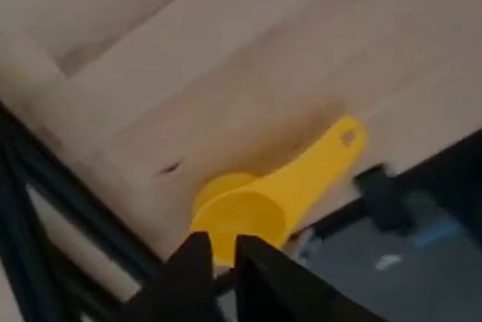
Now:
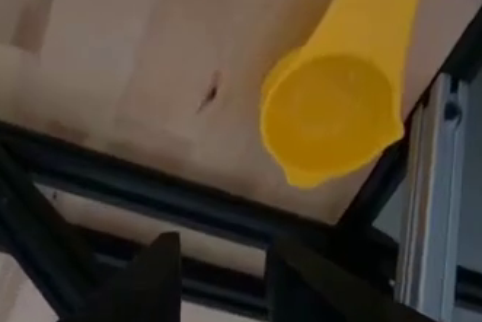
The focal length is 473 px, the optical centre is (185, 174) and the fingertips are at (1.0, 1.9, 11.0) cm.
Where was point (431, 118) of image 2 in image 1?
[293, 249]
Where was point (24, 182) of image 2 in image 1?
[18, 176]
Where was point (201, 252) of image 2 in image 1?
[95, 269]
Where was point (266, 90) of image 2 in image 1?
[211, 193]
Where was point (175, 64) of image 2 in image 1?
[159, 139]
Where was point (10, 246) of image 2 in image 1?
out of view
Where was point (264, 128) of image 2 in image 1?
[199, 215]
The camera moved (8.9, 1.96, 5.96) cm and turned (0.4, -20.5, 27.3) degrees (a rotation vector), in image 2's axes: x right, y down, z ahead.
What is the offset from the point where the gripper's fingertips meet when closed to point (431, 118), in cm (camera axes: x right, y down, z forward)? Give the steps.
In image 1: (293, 249)
Lens distortion: small
Corrected for the turn = (293, 249) rotated by (-0.4, 20.5, -27.3) degrees = (519, 153)
Parallax in x = 519 − 431 = 88 px
Pixels from centre = 519 − 185 = 334 px
Depth = (focal length × move right − pixels from centre × move ahead) ÷ parallax = (473 × 8.9 − 334 × 5.96) ÷ 88 = (4209.7 − 1990.64) ÷ 88 = 2219.06 ÷ 88 = 25.2 cm
Right of the camera ≈ 13.3 cm
Down from the camera ≈ -3.0 cm
Offset = (right, down, depth) − fingertips = (13.3, -3.0, 25.2) − (1.0, 1.9, 11.0) = (12.3, -4.9, 14.2) cm
Between the fingers? no
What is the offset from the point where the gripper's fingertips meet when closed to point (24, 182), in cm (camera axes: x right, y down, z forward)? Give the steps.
In image 1: (18, 176)
Lens distortion: small
Corrected for the turn = (18, 176) rotated by (-0.4, 20.5, -27.3) degrees = (207, 213)
Parallax in x = 207 − 24 = 183 px
Pixels from centre = 207 − 185 = 22 px
Depth = (focal length × move right − pixels from centre × move ahead) ÷ parallax = (473 × 8.9 − 22 × 5.96) ÷ 183 = (4209.7 − 131.12) ÷ 183 = 4078.58 ÷ 183 = 22.3 cm
Right of the camera = (x − centre x) × depth ÷ focal length = (24 − 185) × 22.3 ÷ 473 = -7.6 cm
Down from the camera = (y − centre y) × depth ÷ focal length = (182 − 174) × 22.3 ÷ 473 = 0.4 cm
Offset = (right, down, depth) − fingertips = (-7.6, 0.4, 22.3) − (1.0, 1.9, 11.0) = (-8.6, -1.5, 11.3) cm
Between the fingers? no
